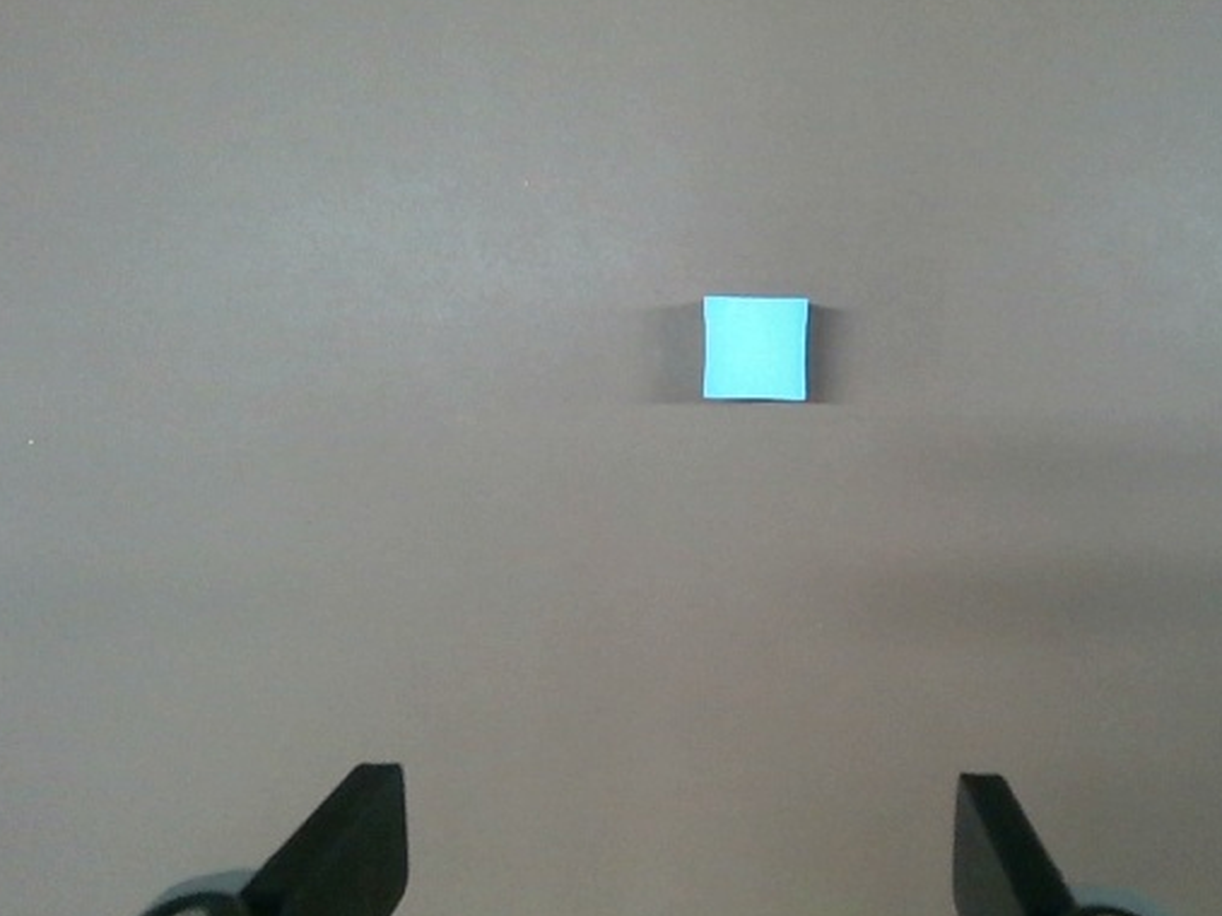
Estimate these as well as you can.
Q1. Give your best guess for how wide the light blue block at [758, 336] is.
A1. About 5.8 cm.

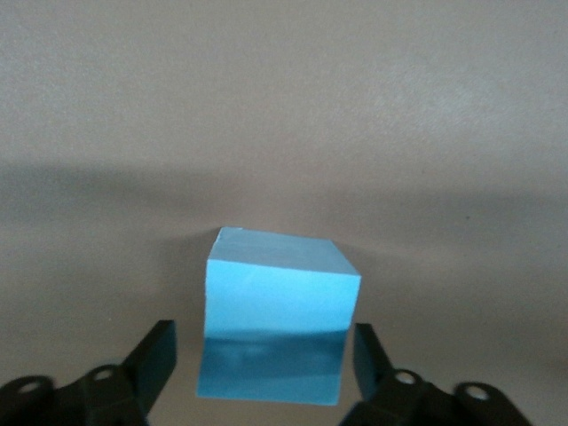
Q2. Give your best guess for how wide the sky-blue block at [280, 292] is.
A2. About 5.9 cm.

